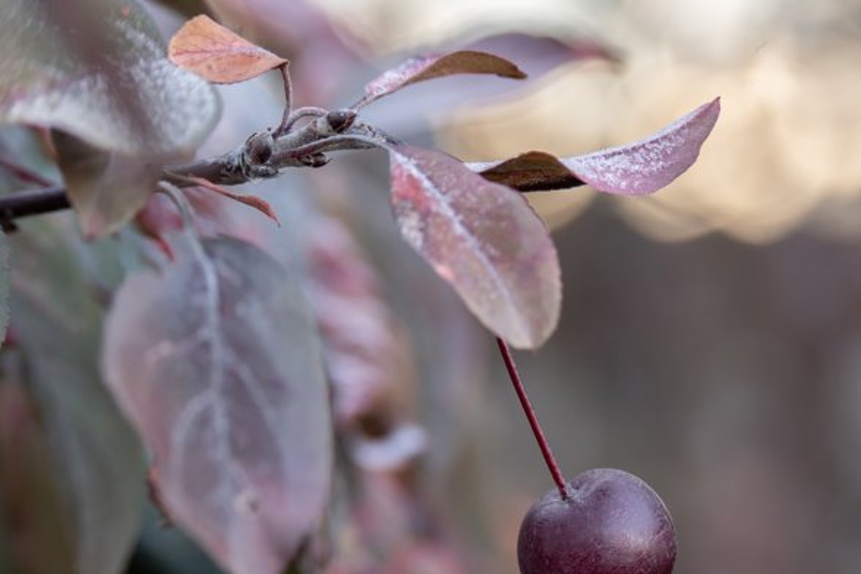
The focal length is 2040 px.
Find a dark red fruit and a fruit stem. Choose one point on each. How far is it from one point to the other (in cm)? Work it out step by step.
Dark red fruit: pixel (598, 549), depth ~ 25.1 cm
Fruit stem: pixel (532, 419), depth ~ 25.7 cm
Offset across the image ~ 1.8 cm
Depth offset = 25.7 - 25.1 = 0.6 cm
Total distance = sqrt(offset across the image**2 + depth offset**2) = sqrt(1.8**2 + 0.6**2) = 1.9 cm
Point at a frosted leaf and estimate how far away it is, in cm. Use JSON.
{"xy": [227, 404], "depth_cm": 24.9}
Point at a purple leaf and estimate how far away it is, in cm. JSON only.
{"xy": [76, 416], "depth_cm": 30.5}
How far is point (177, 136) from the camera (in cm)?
22.9
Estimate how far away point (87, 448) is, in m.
0.301
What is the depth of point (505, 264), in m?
0.220
